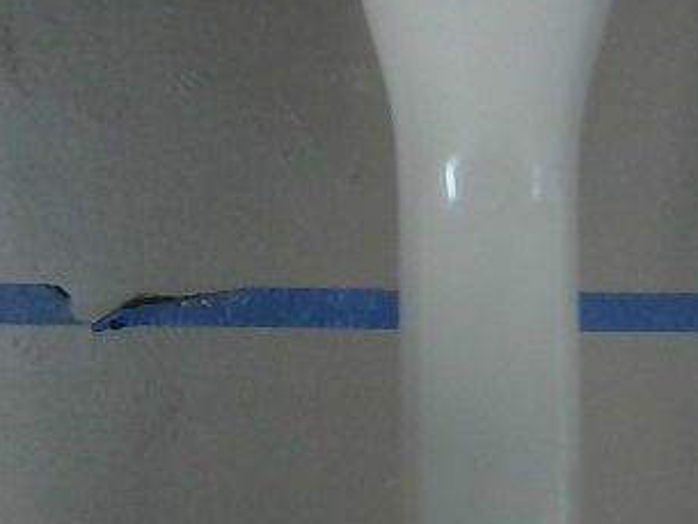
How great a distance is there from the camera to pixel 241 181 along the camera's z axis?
0.24m

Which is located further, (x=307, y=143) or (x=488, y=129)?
(x=307, y=143)

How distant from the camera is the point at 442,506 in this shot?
13.5 cm

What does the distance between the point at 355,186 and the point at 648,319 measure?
7.6 centimetres

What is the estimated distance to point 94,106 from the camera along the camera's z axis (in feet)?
0.77

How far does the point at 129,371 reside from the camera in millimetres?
256

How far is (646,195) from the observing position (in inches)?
9.32

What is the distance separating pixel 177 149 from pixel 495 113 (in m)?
0.12

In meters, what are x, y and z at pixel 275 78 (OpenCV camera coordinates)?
(-0.016, -0.040, 0.231)

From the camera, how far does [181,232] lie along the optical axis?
24.3cm

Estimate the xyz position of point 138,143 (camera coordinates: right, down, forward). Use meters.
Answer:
(-0.046, -0.026, 0.237)

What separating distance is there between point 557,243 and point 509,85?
22 millimetres

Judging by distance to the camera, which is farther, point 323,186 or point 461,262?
point 323,186

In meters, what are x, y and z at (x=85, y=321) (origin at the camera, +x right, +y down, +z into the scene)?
(-0.061, 0.014, 0.252)

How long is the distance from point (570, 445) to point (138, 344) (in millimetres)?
138

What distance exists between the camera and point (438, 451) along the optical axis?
13.5 centimetres

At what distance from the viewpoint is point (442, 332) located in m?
0.14

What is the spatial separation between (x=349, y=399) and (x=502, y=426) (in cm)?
12.4

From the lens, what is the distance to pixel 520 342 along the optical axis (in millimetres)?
135

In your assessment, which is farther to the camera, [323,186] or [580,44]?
[323,186]

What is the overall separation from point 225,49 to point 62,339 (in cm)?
8.0
